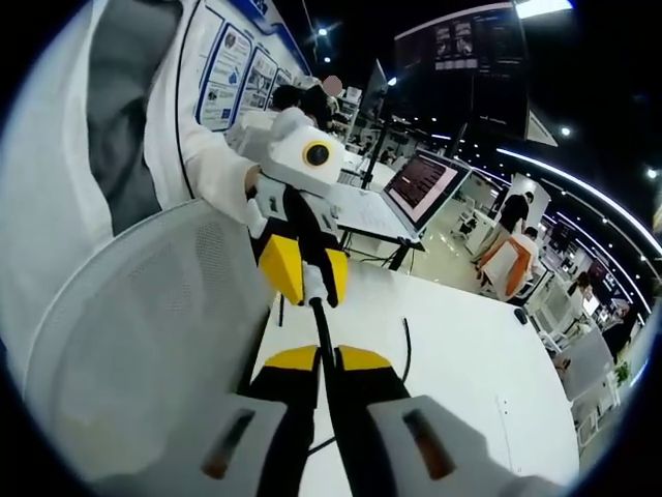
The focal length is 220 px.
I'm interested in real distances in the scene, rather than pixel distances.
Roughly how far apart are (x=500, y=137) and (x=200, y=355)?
5.33 meters

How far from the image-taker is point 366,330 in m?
0.44

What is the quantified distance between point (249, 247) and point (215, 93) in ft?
6.41

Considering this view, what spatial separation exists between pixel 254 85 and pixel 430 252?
10.385 feet

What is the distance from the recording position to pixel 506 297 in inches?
71.06

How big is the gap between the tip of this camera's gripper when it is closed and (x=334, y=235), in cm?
9.8

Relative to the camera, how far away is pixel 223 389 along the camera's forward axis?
245 millimetres

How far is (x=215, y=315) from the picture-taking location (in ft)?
0.86

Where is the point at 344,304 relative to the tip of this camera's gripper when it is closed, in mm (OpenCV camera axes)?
(28, 66, 361)

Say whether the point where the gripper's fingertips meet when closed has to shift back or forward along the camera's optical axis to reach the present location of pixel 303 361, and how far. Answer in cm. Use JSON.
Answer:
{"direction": "back", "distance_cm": 3.4}

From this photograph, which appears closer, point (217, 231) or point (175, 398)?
point (175, 398)

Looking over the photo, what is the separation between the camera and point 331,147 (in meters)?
0.19

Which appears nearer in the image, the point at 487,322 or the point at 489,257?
the point at 487,322

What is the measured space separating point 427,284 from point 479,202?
4.97 metres

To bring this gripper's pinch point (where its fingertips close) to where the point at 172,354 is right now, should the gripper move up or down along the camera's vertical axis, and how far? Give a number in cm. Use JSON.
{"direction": "down", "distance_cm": 6.1}

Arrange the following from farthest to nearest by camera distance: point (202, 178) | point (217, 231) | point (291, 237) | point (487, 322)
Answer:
point (487, 322)
point (217, 231)
point (202, 178)
point (291, 237)

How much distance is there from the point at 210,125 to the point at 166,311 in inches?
80.85

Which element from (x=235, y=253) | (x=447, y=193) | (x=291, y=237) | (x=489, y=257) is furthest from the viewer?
(x=489, y=257)

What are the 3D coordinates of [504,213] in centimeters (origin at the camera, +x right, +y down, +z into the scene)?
(258.3, -52.7, 245.9)

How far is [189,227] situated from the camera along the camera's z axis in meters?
0.22

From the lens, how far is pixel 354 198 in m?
0.69

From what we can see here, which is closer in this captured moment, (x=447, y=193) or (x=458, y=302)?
(x=447, y=193)

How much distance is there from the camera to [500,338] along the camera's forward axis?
1.759ft

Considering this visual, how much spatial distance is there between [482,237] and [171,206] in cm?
406.5

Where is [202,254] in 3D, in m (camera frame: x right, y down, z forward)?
(-0.164, 0.006, 0.243)

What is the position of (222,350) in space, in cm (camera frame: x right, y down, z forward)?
(-15.9, 14.9, 26.8)

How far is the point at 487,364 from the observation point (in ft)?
1.39
